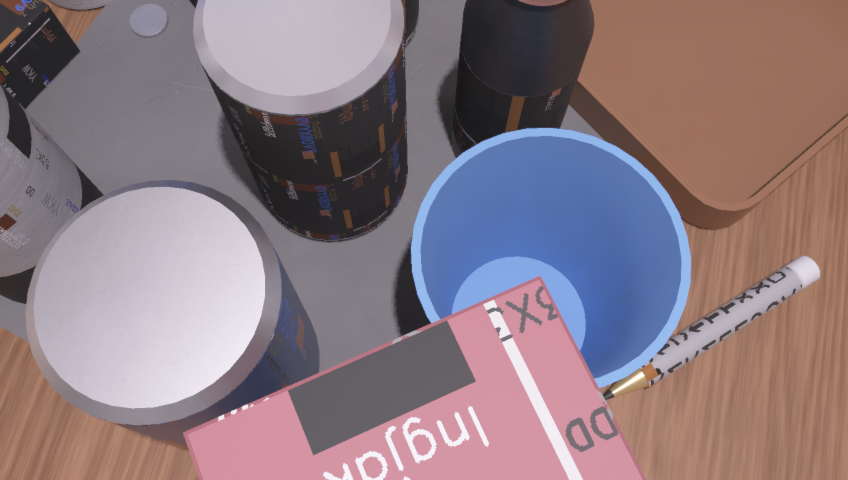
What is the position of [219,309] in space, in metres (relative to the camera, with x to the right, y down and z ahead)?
(-0.058, 0.020, 0.236)

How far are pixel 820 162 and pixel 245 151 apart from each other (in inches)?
10.13

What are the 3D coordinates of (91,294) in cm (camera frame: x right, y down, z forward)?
(-9.5, 1.6, 23.7)

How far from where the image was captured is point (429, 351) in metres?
0.143

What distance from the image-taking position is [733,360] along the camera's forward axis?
346mm

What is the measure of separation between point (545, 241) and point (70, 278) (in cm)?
18.2

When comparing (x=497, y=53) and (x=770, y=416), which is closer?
(x=497, y=53)

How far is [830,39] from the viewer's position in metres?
0.393

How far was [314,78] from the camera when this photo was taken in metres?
0.248

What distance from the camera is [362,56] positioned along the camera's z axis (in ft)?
0.822

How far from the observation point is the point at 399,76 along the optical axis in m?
0.271

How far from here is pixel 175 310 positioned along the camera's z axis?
23.6cm

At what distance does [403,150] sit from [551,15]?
0.292ft

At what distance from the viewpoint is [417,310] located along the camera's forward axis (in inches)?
13.78

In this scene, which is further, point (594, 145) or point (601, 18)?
point (601, 18)

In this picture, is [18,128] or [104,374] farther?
[18,128]

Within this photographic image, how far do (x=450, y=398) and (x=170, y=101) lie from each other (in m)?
0.286
